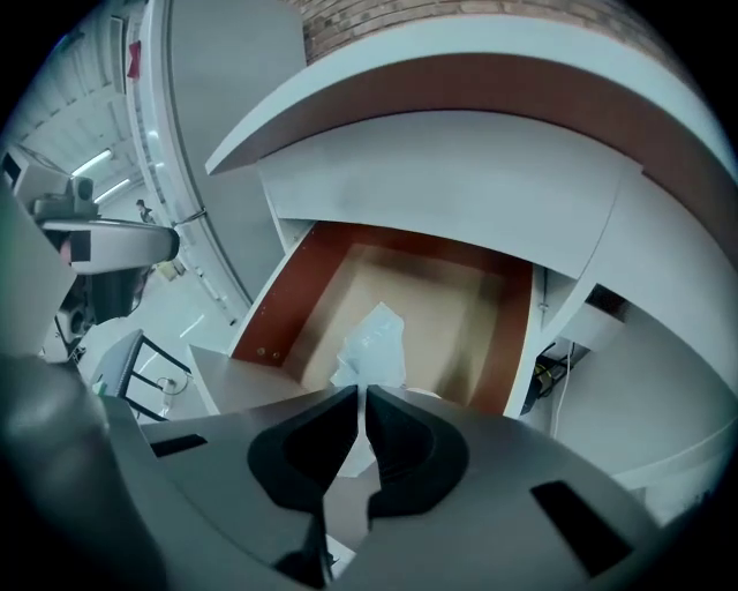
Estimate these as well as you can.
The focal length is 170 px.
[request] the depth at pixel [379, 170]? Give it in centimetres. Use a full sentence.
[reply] Pixel [379, 170] has a depth from the camera of 10.7 cm.
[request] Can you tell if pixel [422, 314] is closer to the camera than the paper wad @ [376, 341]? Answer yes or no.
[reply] no
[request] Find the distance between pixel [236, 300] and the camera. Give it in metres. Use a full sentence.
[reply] Pixel [236, 300] appears at a camera distance of 0.531 m.
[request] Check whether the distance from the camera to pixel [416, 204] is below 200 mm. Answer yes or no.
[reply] yes
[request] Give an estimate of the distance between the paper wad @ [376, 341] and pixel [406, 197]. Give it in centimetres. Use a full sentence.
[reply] The distance separating the paper wad @ [376, 341] and pixel [406, 197] is roughly 10.3 cm.
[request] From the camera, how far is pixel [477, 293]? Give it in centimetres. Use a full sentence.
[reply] The camera is separated from pixel [477, 293] by 20.5 cm.
